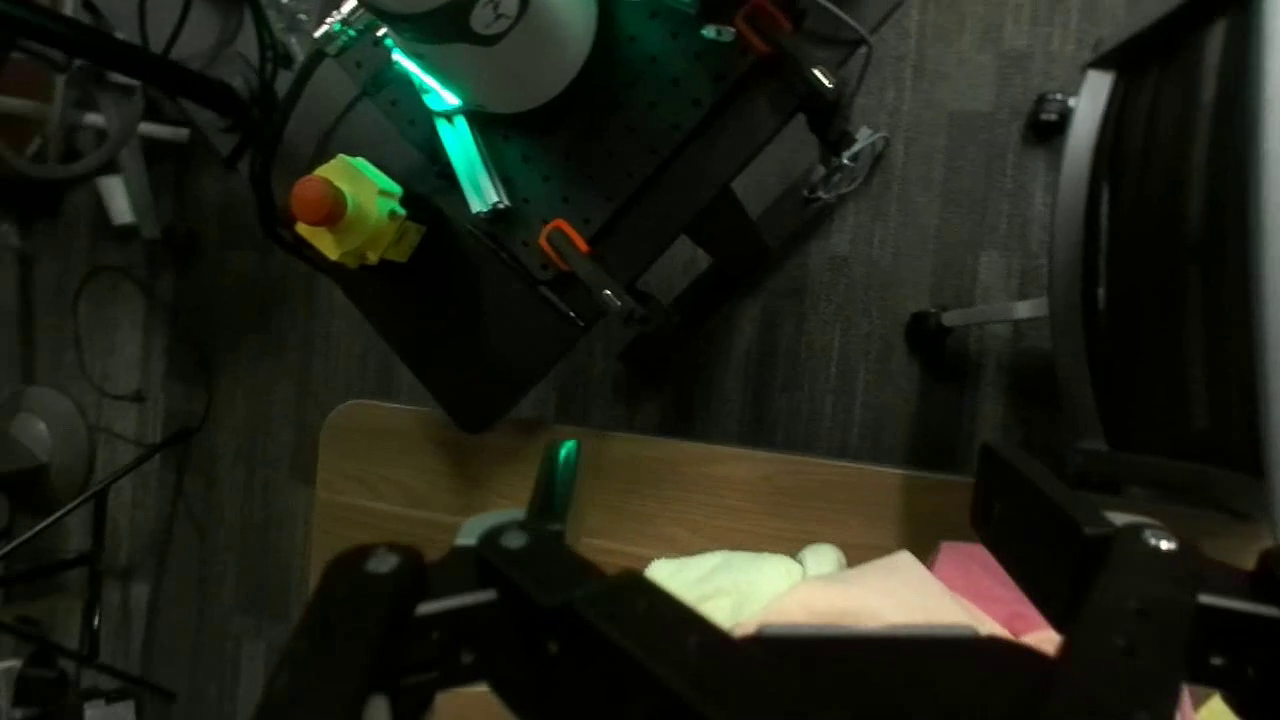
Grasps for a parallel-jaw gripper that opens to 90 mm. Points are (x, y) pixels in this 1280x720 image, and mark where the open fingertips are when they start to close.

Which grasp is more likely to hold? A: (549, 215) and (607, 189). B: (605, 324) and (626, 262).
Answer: B

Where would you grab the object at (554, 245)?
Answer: [[575, 293], [607, 234]]

